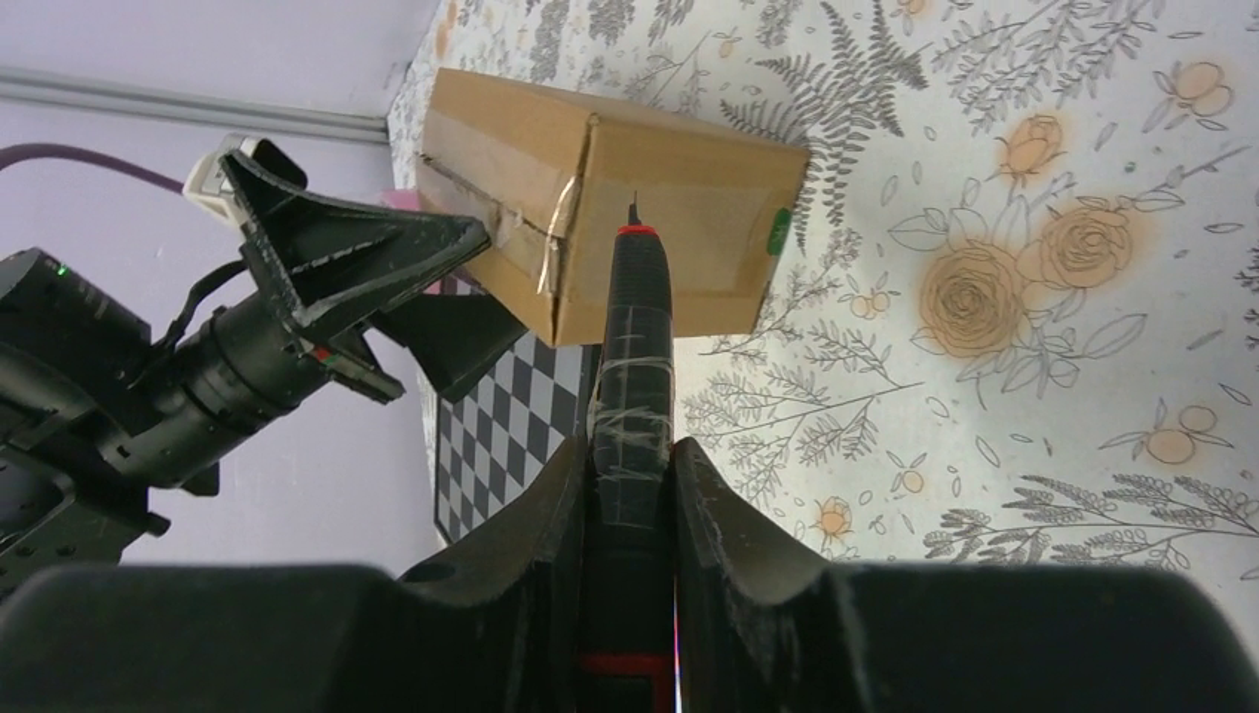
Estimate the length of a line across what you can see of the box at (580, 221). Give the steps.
Actual size ~ 20.2 cm
Edge pixels: (417, 181), (773, 270)
Size in the image = sqrt((773 - 417)**2 + (270 - 181)**2) = 367 px
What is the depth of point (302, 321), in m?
0.252
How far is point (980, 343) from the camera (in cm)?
23.9
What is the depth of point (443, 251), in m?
0.273
